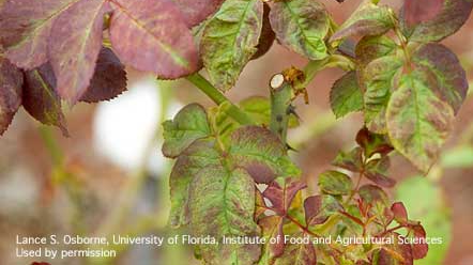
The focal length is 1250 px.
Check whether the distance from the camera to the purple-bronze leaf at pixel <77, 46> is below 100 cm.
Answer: yes
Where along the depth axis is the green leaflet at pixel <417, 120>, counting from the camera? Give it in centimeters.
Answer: 56.2
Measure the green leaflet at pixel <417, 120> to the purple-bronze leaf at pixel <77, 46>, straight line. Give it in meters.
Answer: 0.156
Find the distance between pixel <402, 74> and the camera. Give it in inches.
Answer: 22.7
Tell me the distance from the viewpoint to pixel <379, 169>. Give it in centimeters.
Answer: 68.0
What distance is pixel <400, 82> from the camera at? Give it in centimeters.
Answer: 57.2
